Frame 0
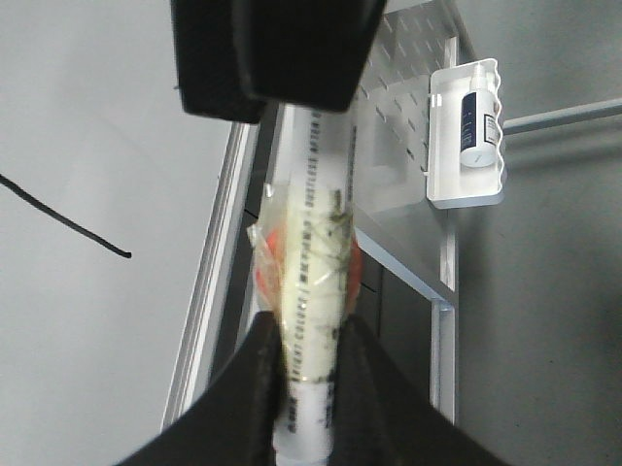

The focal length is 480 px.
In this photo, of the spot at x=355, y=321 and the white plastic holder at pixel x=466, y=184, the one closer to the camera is the spot at x=355, y=321.
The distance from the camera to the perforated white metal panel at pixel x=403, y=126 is 53.6 cm.
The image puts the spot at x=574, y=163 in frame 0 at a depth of 96.7 cm.
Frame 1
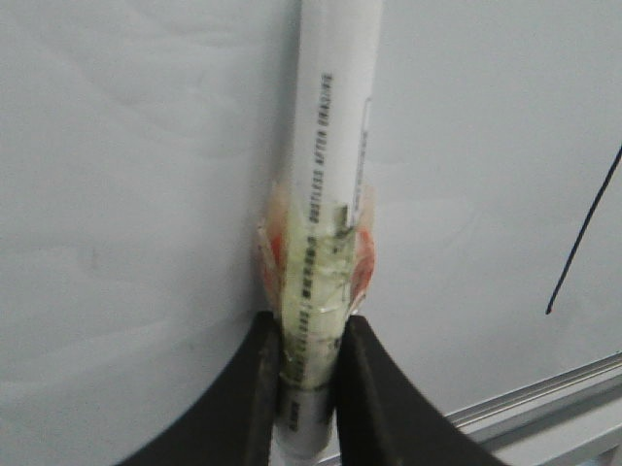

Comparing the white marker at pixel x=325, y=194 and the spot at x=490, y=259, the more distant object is the spot at x=490, y=259.
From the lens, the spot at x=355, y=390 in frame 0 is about 8.6 cm away.
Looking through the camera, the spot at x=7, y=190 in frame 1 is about 9.7 cm away.
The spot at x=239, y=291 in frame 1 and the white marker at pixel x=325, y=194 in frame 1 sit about 3.9 cm from each other.
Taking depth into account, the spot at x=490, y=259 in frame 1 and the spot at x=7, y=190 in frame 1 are 13.5 cm apart.
